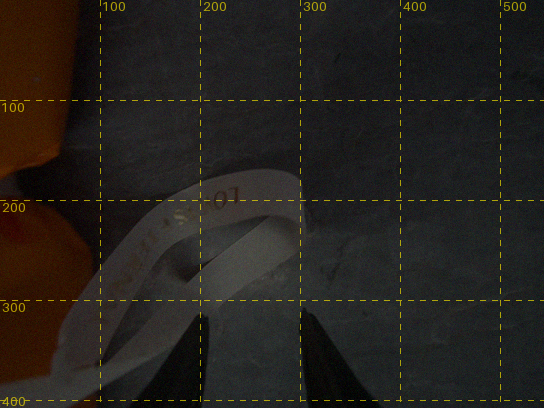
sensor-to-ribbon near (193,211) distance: 0.13 m
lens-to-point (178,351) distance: 0.07 m
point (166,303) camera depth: 0.15 m
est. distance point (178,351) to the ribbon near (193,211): 0.07 m
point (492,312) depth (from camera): 0.16 m
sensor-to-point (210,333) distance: 0.16 m
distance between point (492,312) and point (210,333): 0.18 m
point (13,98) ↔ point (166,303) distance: 0.13 m
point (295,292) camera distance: 0.15 m
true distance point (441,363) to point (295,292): 0.11 m
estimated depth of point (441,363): 0.17 m
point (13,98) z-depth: 0.07 m
